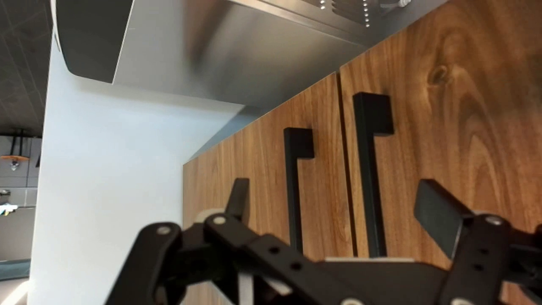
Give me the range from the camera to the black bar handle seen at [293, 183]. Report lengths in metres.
0.322 m

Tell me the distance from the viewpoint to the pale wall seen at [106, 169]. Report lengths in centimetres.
73.9 cm

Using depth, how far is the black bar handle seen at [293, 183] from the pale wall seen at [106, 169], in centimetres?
59.0 cm

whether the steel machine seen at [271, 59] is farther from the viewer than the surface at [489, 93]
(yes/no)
yes

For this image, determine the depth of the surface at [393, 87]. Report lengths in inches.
10.2 in

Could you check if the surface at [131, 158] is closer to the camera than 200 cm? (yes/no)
yes

